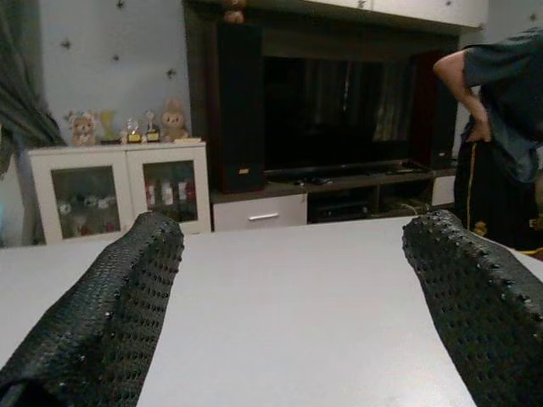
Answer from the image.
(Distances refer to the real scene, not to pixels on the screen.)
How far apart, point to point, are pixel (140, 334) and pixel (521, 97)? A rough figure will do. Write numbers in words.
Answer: one hundred sixteen centimetres
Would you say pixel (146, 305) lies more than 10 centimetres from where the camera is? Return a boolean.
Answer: false
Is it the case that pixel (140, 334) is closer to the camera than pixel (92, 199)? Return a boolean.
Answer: true
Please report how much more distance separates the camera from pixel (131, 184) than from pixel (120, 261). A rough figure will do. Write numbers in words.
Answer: one hundred twenty-eight centimetres
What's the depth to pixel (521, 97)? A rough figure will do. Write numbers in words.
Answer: ninety-three centimetres
